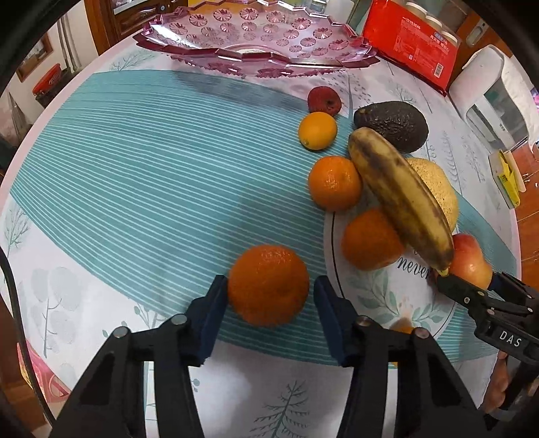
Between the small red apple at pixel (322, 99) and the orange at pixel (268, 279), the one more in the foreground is the orange.
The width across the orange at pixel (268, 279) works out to 1.6 inches.
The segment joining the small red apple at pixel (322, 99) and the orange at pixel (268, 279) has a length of 6.4 inches.
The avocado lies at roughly 5.6 inches from the camera.
